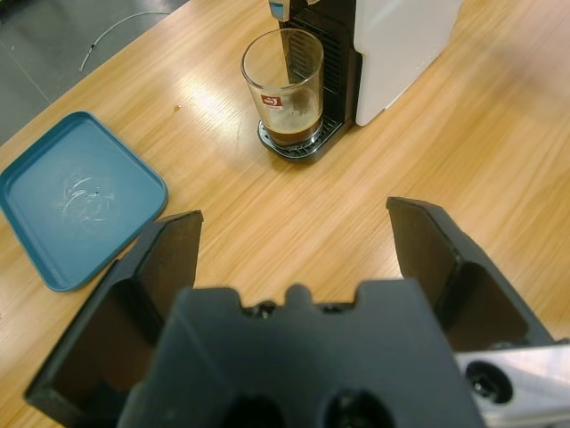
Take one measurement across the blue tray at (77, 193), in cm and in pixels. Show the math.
Physical size ≈ 17.1 cm
Edge pixels: (24, 247), (127, 148)
Size in the image = √((127 − 24)² + (247 − 148)²) = 143 px
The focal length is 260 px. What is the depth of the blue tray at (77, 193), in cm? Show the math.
Depth = focal length × physical size / size in the image = 260 × 17.1 / 143 = 31.1 cm
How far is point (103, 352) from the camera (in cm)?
6.4
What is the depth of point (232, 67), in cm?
38.4
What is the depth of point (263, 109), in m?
0.241
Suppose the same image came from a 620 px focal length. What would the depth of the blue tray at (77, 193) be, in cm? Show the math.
Depth = focal length × physical size / size in the image = 620 × 17.1 / 143 = 74.1 cm
